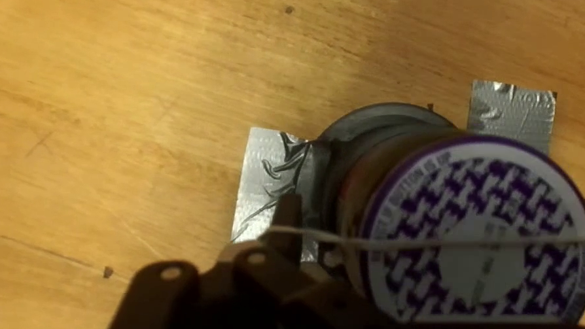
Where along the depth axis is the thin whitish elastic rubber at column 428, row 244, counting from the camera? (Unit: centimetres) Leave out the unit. 13.0
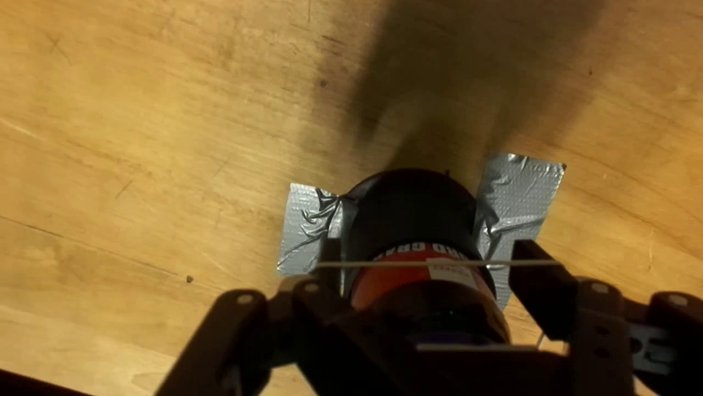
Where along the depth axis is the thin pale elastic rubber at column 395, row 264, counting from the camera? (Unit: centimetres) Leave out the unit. 17.9
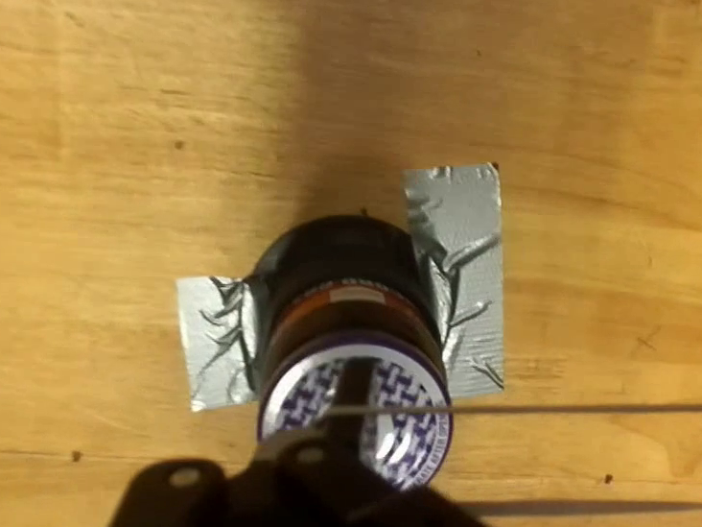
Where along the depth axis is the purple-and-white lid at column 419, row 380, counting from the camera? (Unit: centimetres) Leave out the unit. 23.0
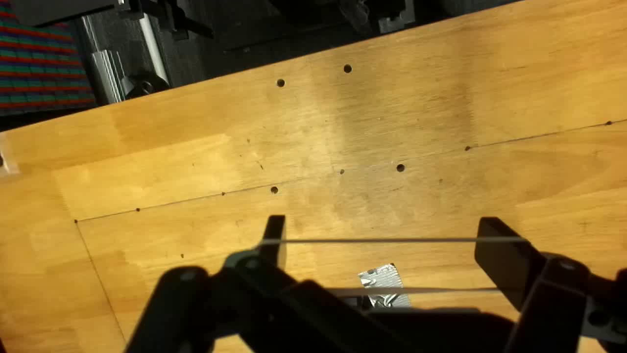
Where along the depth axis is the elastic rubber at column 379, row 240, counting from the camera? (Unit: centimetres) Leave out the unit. 45.2
